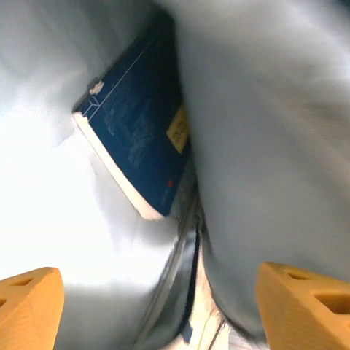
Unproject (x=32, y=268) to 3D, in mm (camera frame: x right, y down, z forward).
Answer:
(-98, 65, 189)

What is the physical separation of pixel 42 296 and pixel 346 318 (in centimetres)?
7.5

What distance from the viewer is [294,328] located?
0.236 ft

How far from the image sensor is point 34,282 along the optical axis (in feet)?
0.250

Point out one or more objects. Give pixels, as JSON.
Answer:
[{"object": "blue book", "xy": [135, 146]}]

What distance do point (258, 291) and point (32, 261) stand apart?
15.7 centimetres

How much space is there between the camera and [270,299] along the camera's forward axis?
8.6 centimetres

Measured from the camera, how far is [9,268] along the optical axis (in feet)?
0.571

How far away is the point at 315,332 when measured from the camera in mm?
63

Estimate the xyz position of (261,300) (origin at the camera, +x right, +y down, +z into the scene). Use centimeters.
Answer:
(2.7, 4.0, 9.2)

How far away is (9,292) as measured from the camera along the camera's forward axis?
0.070 m

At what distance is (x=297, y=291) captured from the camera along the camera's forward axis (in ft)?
0.238

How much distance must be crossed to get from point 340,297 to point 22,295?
0.080 metres

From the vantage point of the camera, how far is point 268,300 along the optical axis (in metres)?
0.087
